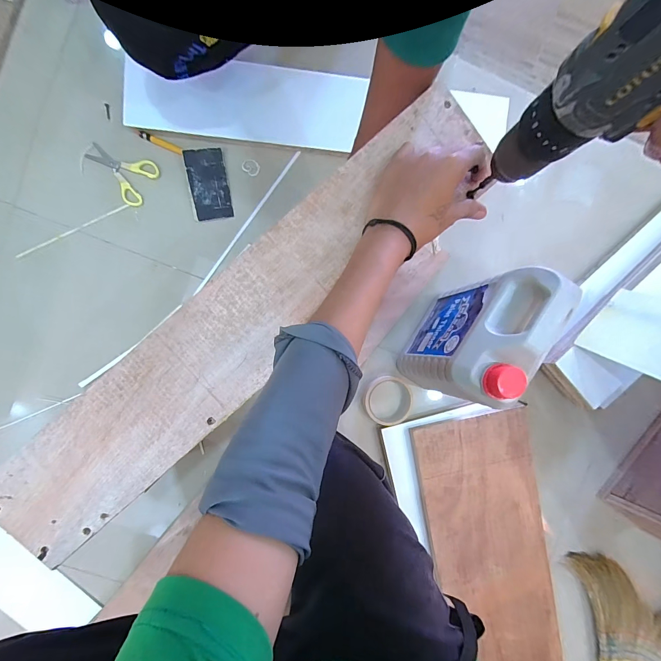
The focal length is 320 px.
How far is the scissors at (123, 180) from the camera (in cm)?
54.7
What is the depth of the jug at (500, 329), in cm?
49.6
